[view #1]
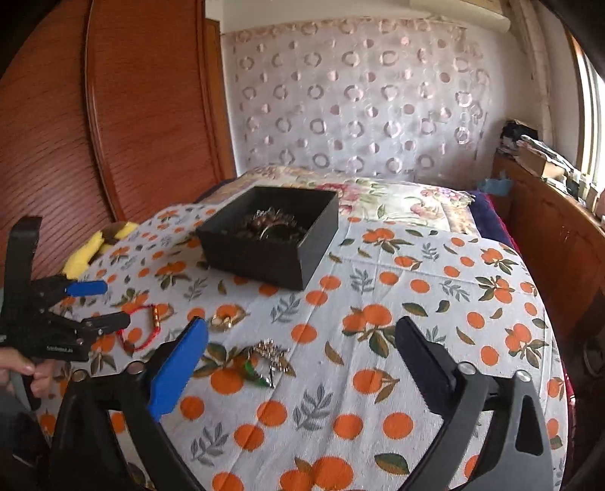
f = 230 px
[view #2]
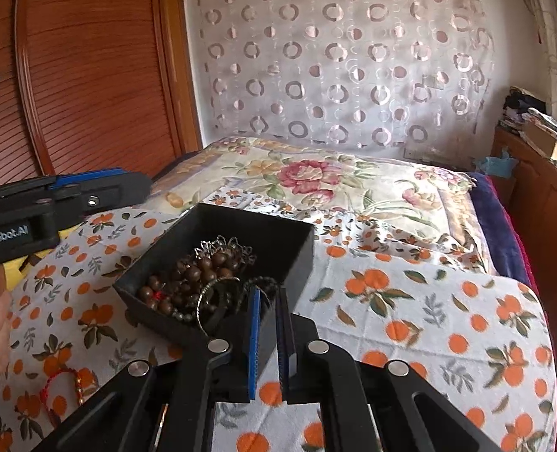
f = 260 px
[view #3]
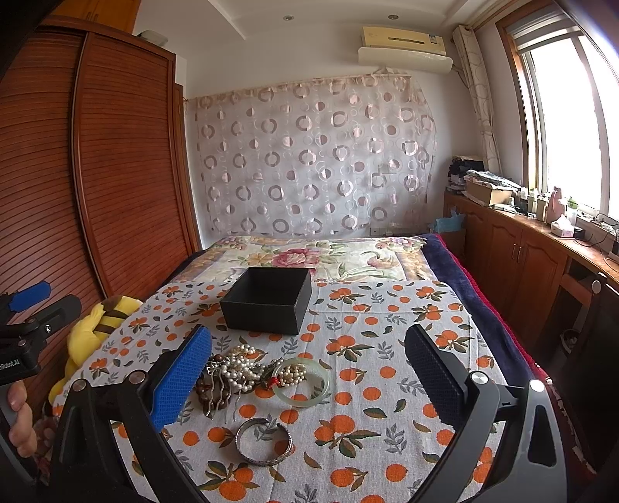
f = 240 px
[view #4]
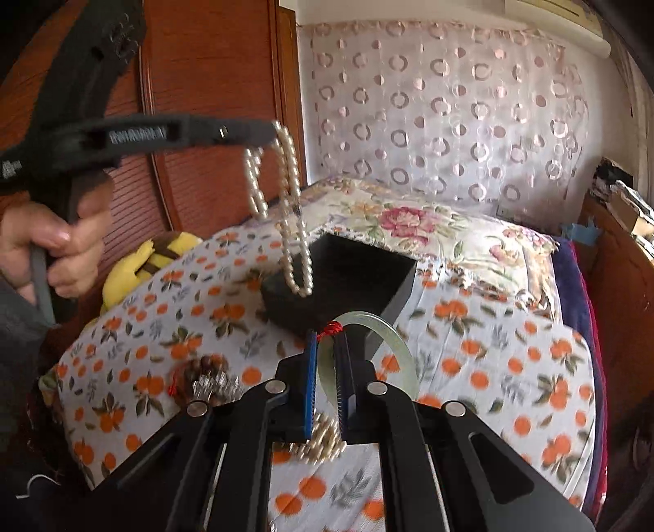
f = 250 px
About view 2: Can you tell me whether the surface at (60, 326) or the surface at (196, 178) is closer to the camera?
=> the surface at (60, 326)
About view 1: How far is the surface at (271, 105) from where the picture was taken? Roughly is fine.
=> 71 inches
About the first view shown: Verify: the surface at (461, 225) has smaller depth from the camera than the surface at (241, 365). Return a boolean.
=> false
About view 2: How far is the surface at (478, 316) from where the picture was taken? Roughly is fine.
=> 7 inches
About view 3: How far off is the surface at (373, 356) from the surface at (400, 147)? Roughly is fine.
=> 81 inches
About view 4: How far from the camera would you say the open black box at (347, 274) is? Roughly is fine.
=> 13 inches
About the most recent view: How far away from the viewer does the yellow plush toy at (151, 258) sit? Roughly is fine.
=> 22 inches
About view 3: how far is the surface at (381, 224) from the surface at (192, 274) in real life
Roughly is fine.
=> 67 inches
